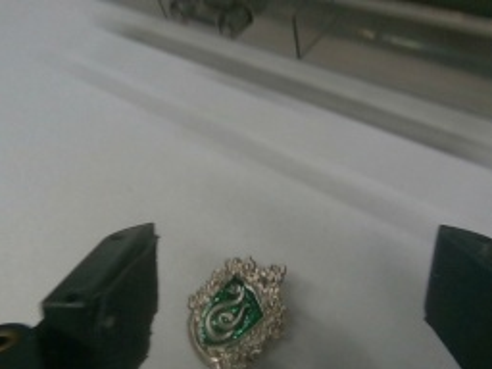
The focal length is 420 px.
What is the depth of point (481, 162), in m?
0.16
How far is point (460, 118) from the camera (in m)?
0.17
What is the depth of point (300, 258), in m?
0.15
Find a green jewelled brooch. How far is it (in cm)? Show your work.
Pixel: (235, 304)
Edges: (198, 351), (283, 267)
Span in pixels = √((283 - 198)² + (351 - 267)²) = 120 px
Actual span ≈ 3.8 cm
Depth = focal length × actual span / span in pixels = 420 × 3.8 / 120 = 13.3 cm
